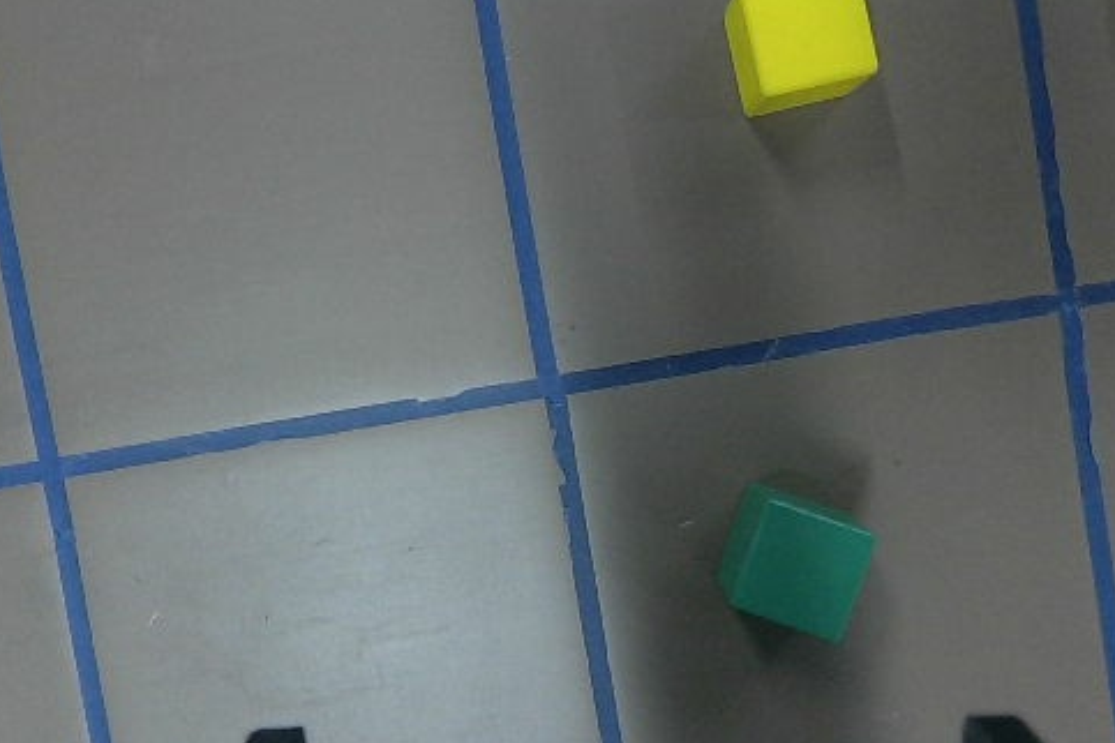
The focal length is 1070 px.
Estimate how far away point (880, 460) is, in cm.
49.8
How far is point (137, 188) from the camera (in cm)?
49.7
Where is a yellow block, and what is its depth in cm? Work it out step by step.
Position in the image: (802, 44)
Edge pixels: (732, 52), (869, 20)
Apparent span = sqrt((869 - 732)**2 + (52 - 20)**2) = 141 px
True span ~ 5.7 cm
Depth = focal length * true span / apparent span = 1070 * 5.7 / 141 = 43.3 cm
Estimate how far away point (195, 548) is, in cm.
50.5
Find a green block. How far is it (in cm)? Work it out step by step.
Position in the image: (797, 559)
Edge pixels: (730, 539), (863, 586)
Apparent span = sqrt((863 - 730)**2 + (586 - 539)**2) = 141 px
True span ~ 5.8 cm
Depth = focal length * true span / apparent span = 1070 * 5.8 / 141 = 44.0 cm
